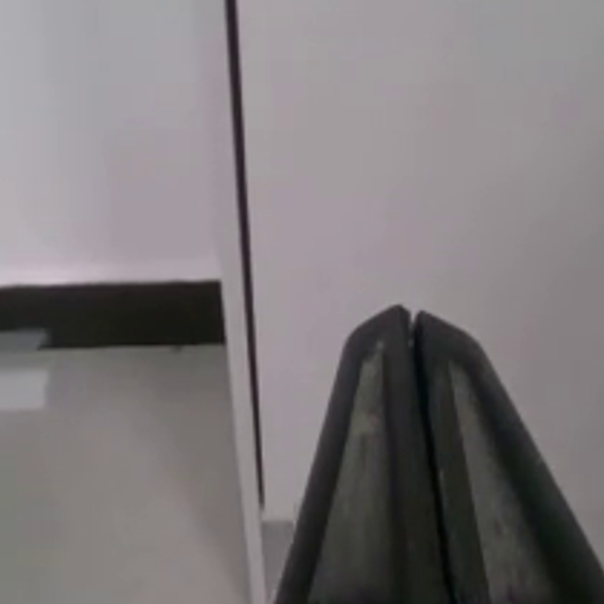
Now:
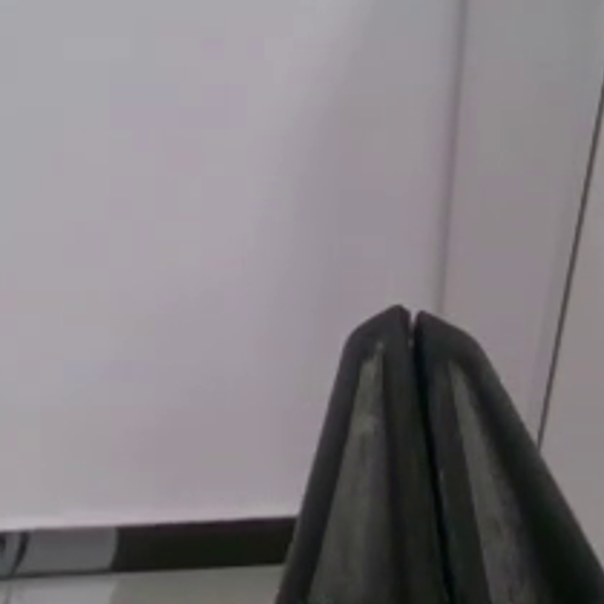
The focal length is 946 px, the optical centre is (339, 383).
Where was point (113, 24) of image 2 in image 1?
out of view
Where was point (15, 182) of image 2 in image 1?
out of view
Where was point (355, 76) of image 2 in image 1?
out of view
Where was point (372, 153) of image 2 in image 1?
out of view
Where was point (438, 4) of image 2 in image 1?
out of view
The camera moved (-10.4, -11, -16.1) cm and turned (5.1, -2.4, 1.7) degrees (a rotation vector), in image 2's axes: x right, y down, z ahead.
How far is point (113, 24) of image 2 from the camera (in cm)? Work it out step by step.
Same point in image 1: out of view, so can't triangulate
Estimated depth ≈ 52.4 cm
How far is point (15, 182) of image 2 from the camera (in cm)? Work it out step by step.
Same point in image 1: out of view, so can't triangulate
Estimated depth ≈ 58.2 cm
